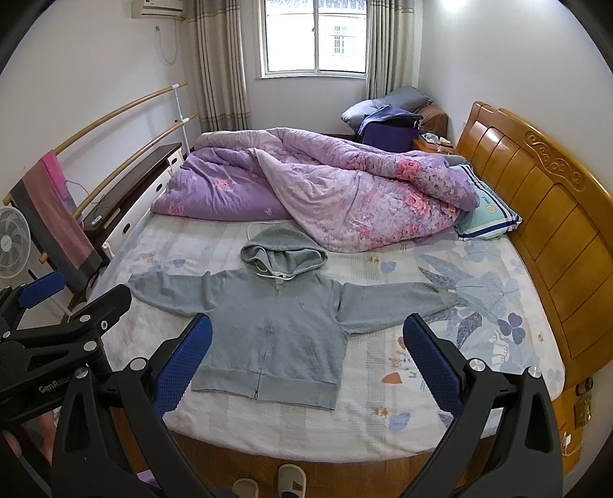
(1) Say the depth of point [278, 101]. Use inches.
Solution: The camera is 112.9 in from point [278, 101].
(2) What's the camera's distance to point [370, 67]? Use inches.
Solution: Estimated at 91.7 in.
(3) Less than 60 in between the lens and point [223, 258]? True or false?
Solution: true
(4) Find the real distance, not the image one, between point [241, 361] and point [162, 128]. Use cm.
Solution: The distance is about 303.1 cm.
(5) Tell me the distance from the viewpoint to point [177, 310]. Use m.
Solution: It's roughly 0.712 m from the lens.
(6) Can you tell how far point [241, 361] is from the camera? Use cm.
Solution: It's 62.0 cm away.
